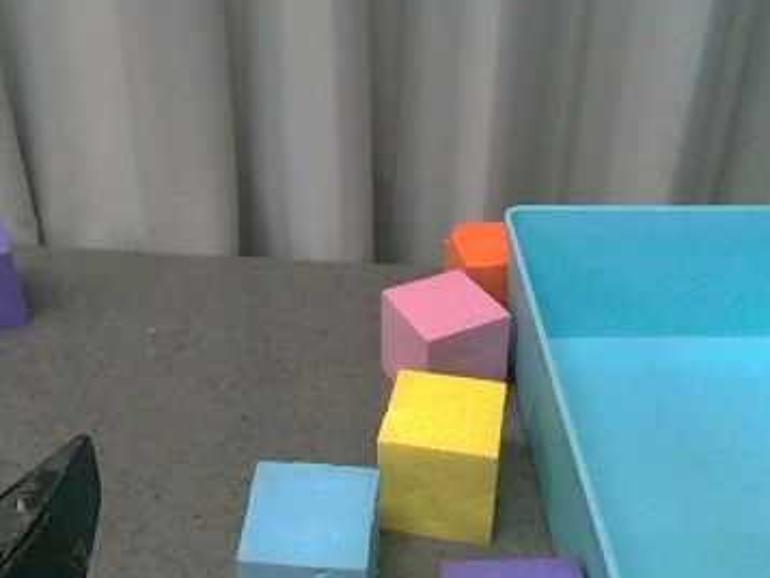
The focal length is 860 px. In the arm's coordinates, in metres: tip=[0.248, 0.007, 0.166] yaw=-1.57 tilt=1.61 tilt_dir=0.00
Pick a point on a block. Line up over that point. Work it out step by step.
Block: at (307, 548)
Where the gripper would land: below the picture
Error right in the picture ≈ -0.040 m
Error up in the picture ≈ 0.198 m
Picture right, in the arm's axes = (cos(yaw), sin(yaw)) = (cos(-1.57), sin(-1.57)) = (0.001, -1.000)
Picture up, in the arm's axes = (-sin(yaw), cos(yaw)) = (1.000, 0.001)
Move = error right × picture right + error up × picture up = -0.040 × (0.001, -1.000) + 0.198 × (1.000, 0.001) = (0.198, 0.040) m
New position = tip + move = (0.248, 0.007) + (0.198, 0.040) = (0.446, 0.047) m
Length of the move = √(0.198² + 0.040²) = 0.202 m
Lined up before the move (within 0.02 m)? 0.202 ≥ 0.02, so no
